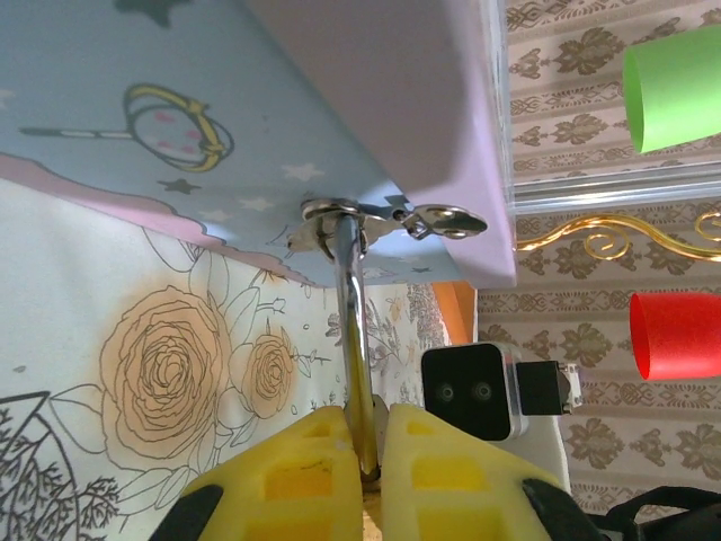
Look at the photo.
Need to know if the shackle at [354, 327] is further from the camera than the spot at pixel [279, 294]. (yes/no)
no
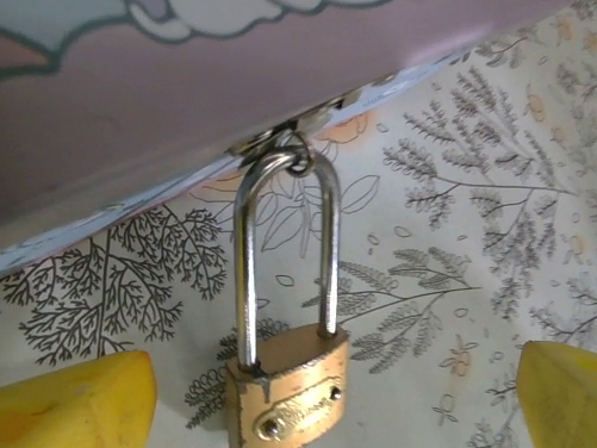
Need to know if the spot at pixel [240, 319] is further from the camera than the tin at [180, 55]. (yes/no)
yes
